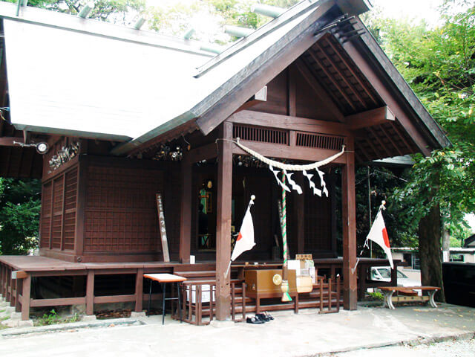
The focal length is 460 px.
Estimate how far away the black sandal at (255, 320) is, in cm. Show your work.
Edges: (245, 321), (264, 321)
Real span ≈ 31.7 cm
Span in pixels = 264 − 245 = 19 px
Distance from the camera = focal length × real span ÷ span in pixels = 460 × 31.7 ÷ 19 = 767.5 cm
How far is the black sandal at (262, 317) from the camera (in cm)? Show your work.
Edges: (255, 314), (270, 319)
Real span ≈ 27.3 cm
Span in pixels = √((270 − 255)² + (319 − 314)²) = 16 px
Distance from the camera = focal length × real span ÷ span in pixels = 460 × 27.3 ÷ 16 = 784.9 cm
